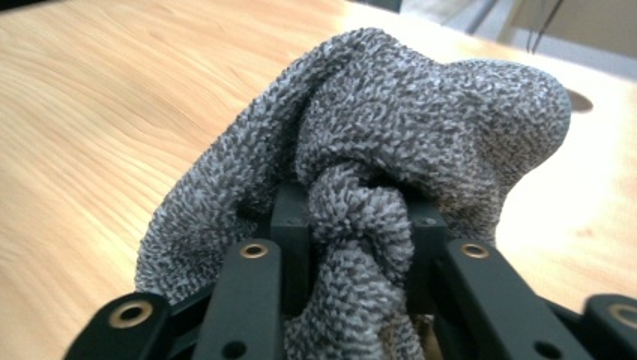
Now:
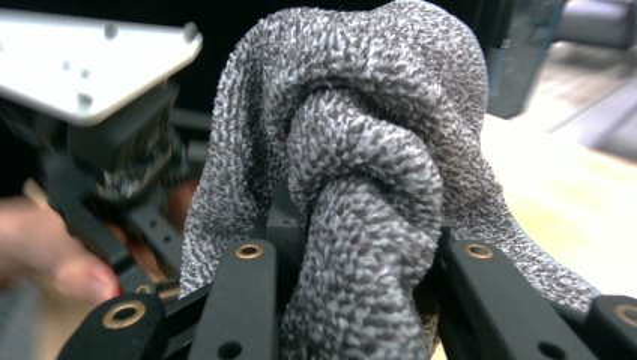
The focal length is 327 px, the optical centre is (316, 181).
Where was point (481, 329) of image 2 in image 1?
on the gripper
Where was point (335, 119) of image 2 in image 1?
moved
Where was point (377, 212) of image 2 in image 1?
moved
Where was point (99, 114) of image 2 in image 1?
out of view
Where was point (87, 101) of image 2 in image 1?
out of view
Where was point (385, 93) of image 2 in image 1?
moved
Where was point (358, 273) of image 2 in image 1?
moved
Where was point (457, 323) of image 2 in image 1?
on the gripper
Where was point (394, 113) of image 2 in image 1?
moved
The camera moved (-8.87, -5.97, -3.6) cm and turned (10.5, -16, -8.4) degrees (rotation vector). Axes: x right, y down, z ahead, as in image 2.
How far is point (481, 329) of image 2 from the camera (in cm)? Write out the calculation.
In image 1: it moves with the camera, so can't triangulate
Estimated depth ≈ 5.6 cm
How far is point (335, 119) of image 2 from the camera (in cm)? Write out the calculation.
In image 1: it moved, so can't triangulate
Estimated depth ≈ 7.1 cm
